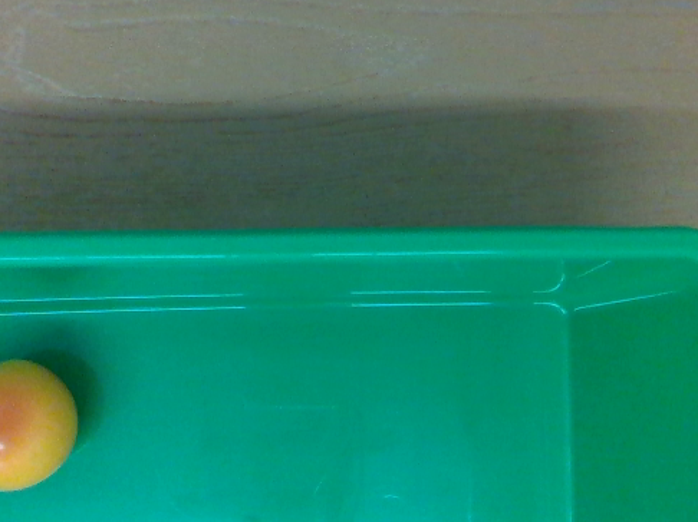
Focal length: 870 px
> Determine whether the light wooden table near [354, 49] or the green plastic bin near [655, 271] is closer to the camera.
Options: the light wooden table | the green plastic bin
the green plastic bin
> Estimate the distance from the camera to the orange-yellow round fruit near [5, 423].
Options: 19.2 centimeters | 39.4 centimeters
39.4 centimeters
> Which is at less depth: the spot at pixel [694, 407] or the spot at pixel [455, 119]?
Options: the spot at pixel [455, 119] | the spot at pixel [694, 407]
the spot at pixel [694, 407]
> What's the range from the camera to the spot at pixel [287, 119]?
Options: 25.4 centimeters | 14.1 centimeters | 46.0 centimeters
46.0 centimeters
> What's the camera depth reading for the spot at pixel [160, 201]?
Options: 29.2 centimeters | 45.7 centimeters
45.7 centimeters
